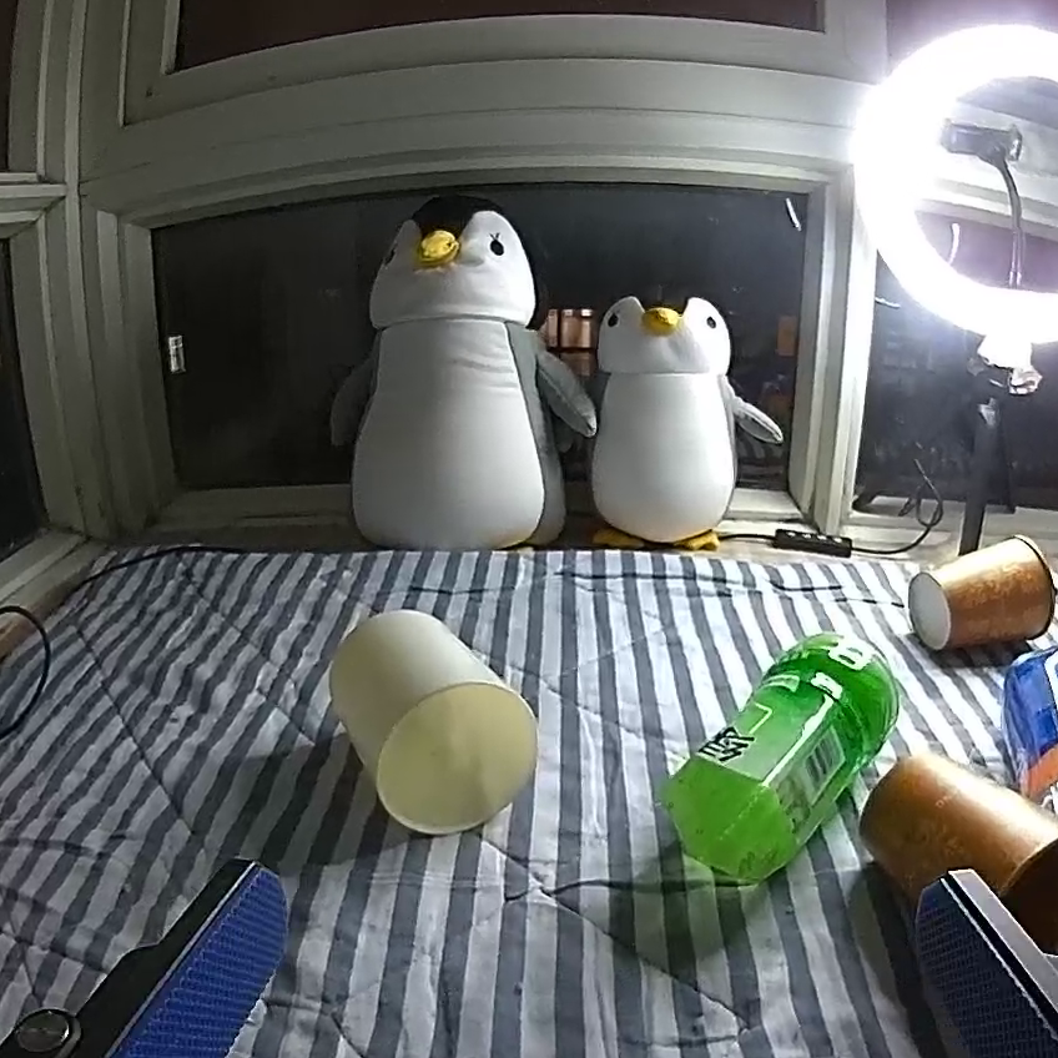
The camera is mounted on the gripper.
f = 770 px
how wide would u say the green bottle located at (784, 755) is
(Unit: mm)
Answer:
Looks like 58 mm.
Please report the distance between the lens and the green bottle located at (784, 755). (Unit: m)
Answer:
Its depth is about 0.298 m.
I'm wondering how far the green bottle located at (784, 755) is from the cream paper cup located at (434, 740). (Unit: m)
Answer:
It's about 0.143 m.
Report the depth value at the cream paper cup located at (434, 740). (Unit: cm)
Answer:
It's about 31.2 cm away.
